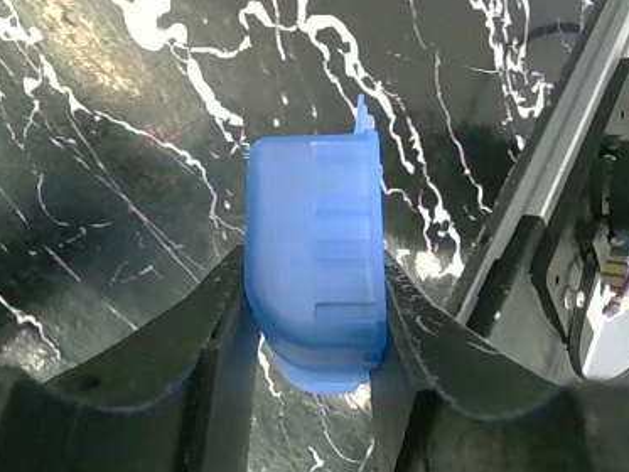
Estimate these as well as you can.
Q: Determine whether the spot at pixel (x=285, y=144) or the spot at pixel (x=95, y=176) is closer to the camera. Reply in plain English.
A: Between the spot at pixel (x=285, y=144) and the spot at pixel (x=95, y=176), the lens is nearest to the spot at pixel (x=285, y=144).
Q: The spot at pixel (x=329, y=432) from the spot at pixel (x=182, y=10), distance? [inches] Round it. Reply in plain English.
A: The spot at pixel (x=329, y=432) and the spot at pixel (x=182, y=10) are 6 inches apart.
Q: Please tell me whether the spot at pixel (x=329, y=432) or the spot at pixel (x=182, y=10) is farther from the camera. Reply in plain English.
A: Of the pair the spot at pixel (x=329, y=432) and the spot at pixel (x=182, y=10), the one farther out is the spot at pixel (x=329, y=432).
